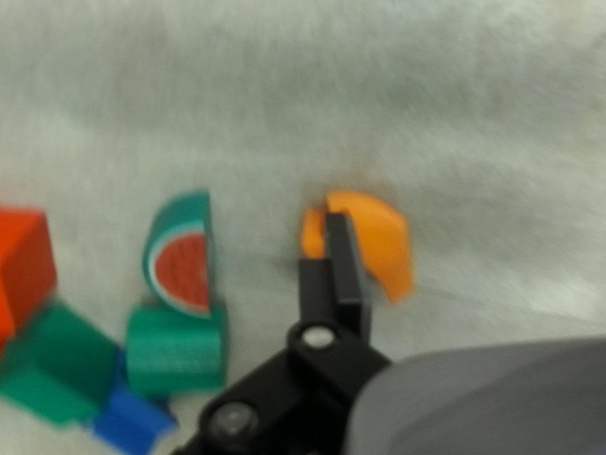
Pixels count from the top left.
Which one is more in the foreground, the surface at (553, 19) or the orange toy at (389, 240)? the surface at (553, 19)
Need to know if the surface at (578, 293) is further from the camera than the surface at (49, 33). yep
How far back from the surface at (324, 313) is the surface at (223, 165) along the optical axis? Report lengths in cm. approximately 10.2 cm
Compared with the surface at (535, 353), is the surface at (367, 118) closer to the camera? nope
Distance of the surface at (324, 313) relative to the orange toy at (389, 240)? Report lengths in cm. approximately 10.1 cm
